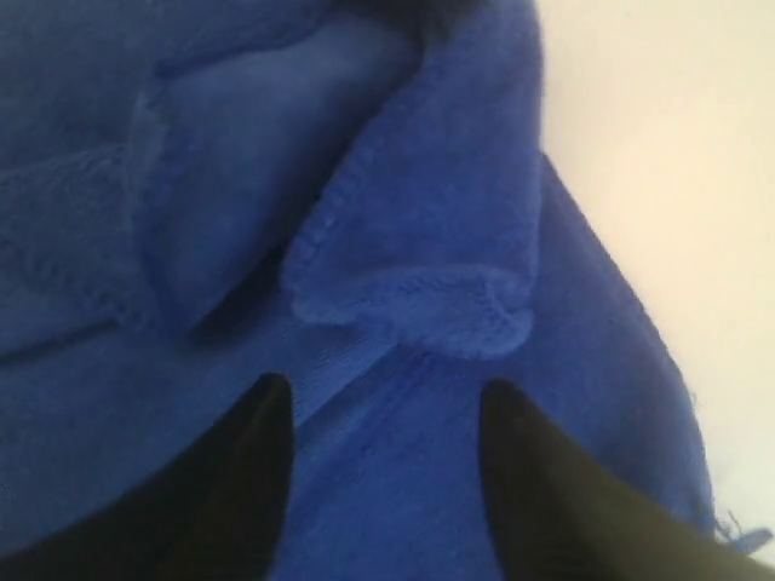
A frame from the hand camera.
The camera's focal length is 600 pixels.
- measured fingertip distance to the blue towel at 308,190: 7.1 centimetres
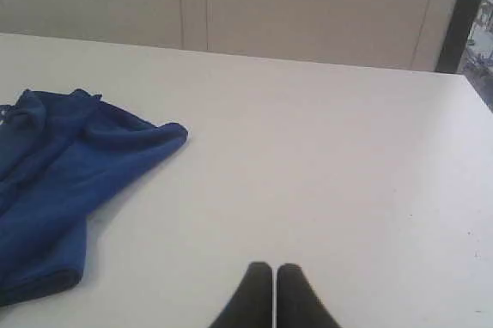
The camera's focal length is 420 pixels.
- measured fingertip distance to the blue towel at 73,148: 36.9 centimetres
